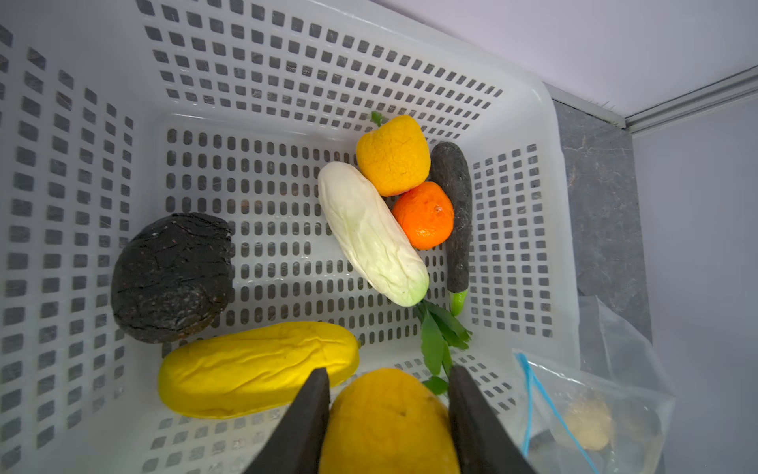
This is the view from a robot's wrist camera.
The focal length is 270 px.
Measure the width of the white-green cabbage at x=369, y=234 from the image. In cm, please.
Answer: I'd put it at 4.8 cm.
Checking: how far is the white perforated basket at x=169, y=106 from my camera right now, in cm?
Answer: Around 18.8 cm.
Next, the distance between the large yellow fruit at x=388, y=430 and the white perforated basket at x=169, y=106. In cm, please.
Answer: About 23.3 cm.
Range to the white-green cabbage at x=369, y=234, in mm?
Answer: About 204 mm from the camera.
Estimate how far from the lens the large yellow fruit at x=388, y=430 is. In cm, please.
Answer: The camera is 7.4 cm from the large yellow fruit at x=388, y=430.
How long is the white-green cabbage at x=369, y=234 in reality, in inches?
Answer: I'd say 4.9 in.
